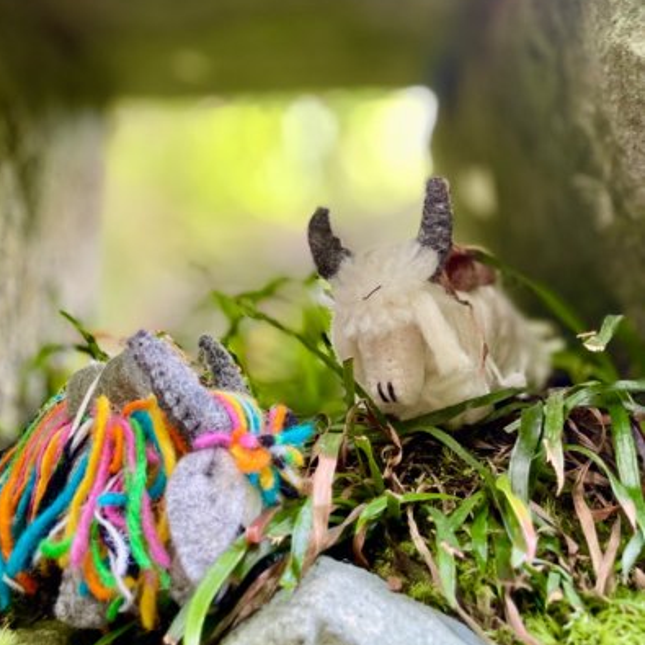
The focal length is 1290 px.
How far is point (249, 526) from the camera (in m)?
0.337
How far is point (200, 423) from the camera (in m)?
0.341
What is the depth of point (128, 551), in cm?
32.9
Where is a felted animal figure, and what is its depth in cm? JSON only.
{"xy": [128, 482], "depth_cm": 33.9}
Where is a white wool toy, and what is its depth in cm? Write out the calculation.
Pixel: (427, 319)
Edges: (309, 227), (538, 387)
Apparent size = √((538 - 309)² + (387 - 227)²) = 279 px
Physical size ≈ 8.6 cm
Depth = focal length · physical size / apparent size = 1290 · 8.6 / 279 = 39.8 cm
